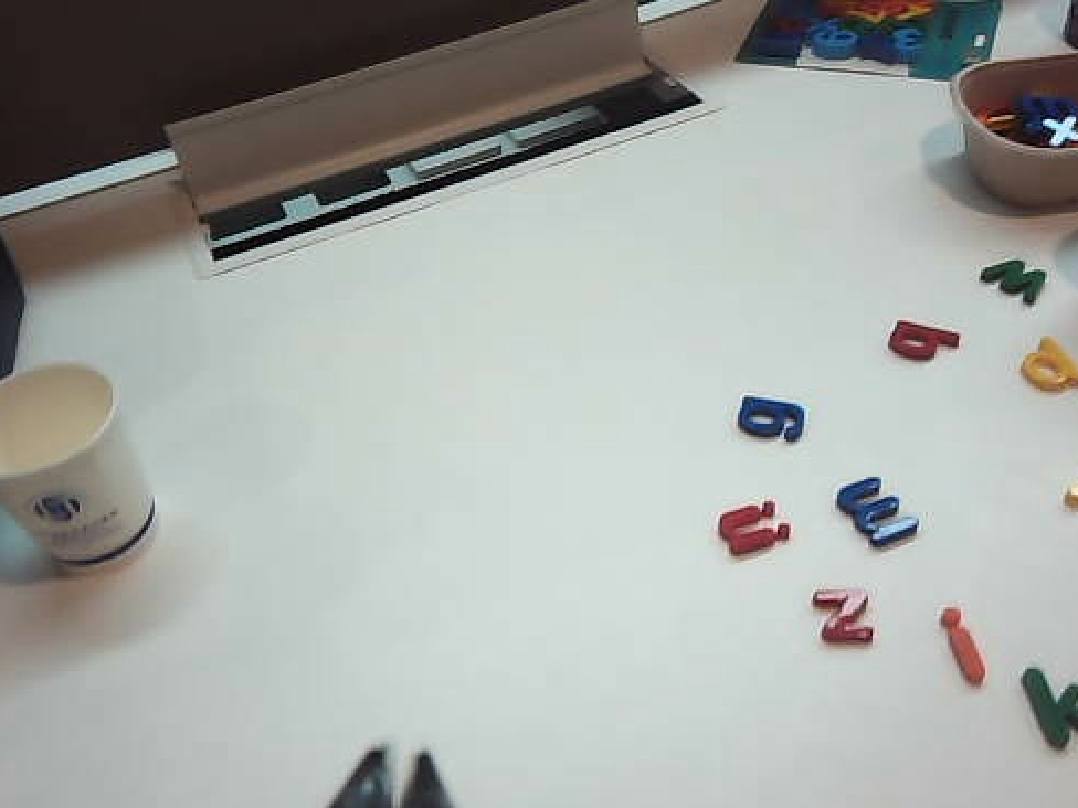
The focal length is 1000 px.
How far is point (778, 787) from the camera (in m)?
0.375
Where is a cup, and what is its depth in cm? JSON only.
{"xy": [40, 438], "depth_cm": 47.7}
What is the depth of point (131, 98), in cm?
71.4
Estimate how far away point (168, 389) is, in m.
0.583
